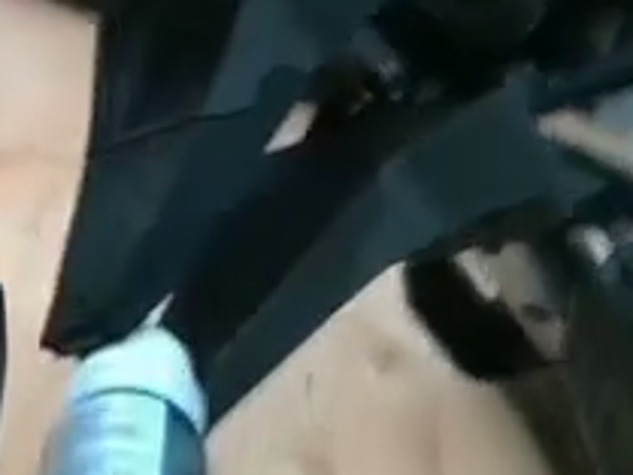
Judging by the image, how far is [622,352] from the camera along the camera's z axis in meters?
0.101

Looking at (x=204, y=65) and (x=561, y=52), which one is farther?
(x=561, y=52)

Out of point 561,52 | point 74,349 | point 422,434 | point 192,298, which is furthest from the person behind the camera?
point 422,434

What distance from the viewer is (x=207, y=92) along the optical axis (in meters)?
0.133

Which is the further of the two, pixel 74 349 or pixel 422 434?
pixel 422 434

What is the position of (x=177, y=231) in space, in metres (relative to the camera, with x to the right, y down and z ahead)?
(-0.019, -0.001, 0.129)

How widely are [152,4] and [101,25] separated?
1.3 centimetres

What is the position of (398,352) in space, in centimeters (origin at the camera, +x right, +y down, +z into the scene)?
(3.5, 5.1, 45.7)

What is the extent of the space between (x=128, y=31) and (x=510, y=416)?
33.6 centimetres

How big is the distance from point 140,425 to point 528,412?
0.373 m

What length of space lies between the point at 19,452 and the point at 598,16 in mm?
236

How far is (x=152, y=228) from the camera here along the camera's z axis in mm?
126

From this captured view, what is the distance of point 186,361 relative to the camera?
124 millimetres

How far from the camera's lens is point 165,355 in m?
0.118

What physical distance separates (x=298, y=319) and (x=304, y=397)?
0.891ft

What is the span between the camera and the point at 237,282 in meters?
0.143

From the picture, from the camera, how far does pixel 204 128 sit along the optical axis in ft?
0.431

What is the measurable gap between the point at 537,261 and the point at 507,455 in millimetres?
252

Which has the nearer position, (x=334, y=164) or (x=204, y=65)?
(x=204, y=65)

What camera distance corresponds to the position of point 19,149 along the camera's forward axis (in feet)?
1.490

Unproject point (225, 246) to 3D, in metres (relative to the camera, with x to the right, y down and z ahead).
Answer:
(-0.015, 0.001, 0.153)

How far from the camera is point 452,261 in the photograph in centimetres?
22.4

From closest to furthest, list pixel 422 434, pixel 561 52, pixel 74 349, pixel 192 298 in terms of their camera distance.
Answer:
1. pixel 74 349
2. pixel 192 298
3. pixel 561 52
4. pixel 422 434
